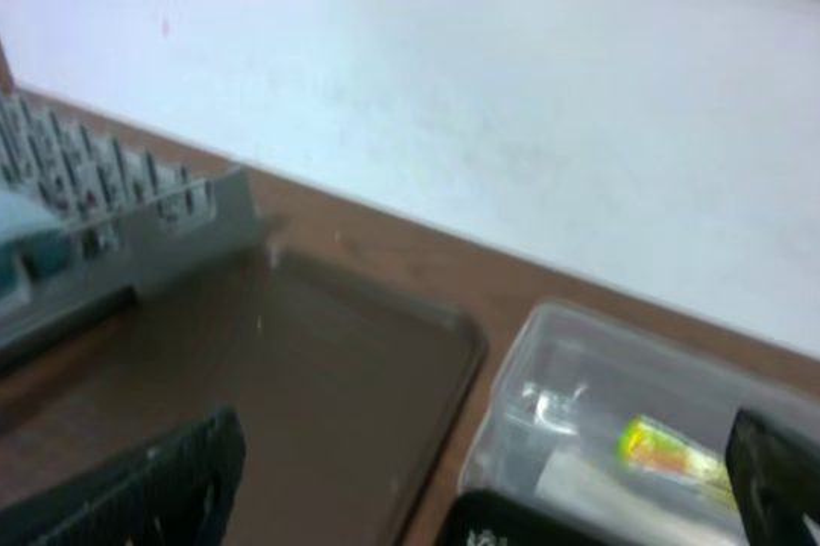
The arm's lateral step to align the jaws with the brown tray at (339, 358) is 13.1 cm to the left.
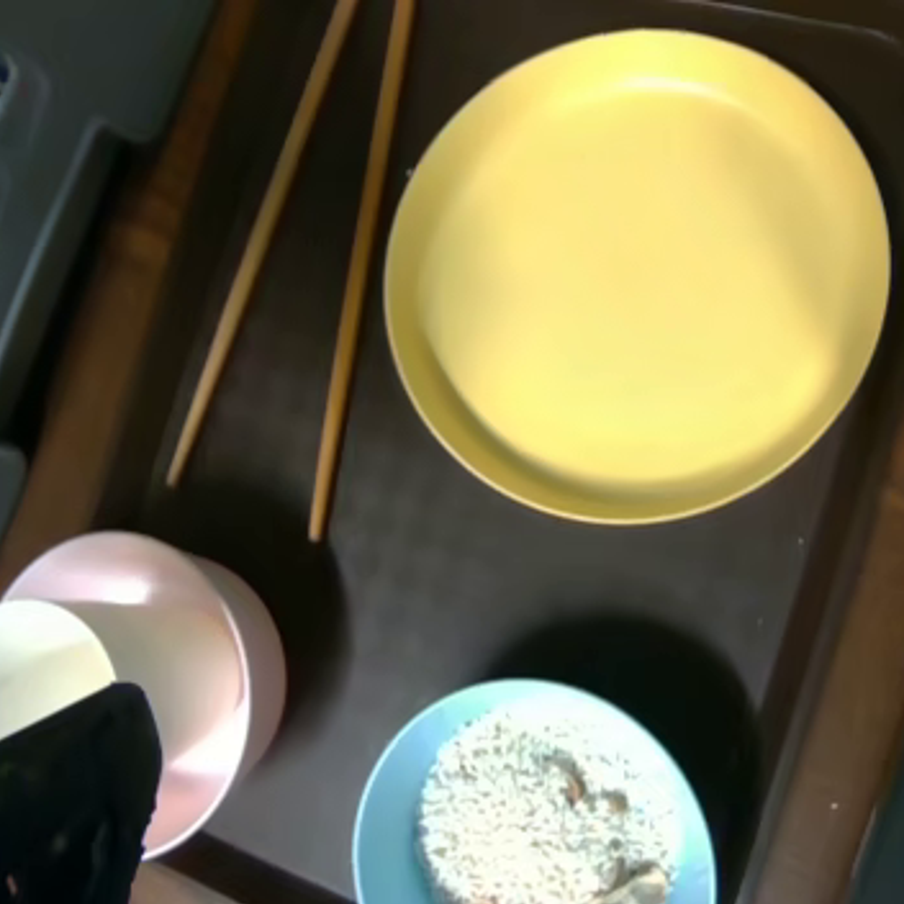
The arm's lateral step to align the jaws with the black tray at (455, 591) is 4.0 cm to the left.
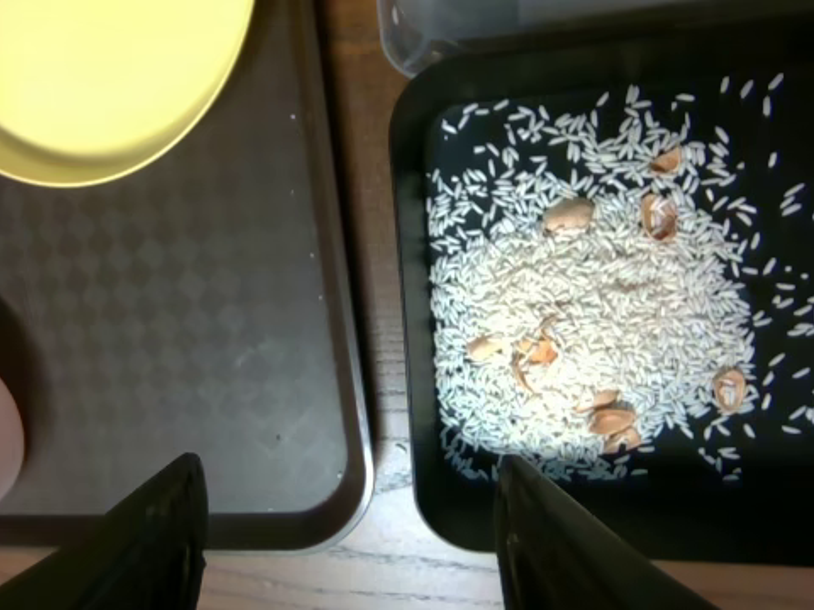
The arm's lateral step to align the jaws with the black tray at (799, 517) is 18.7 cm to the right.
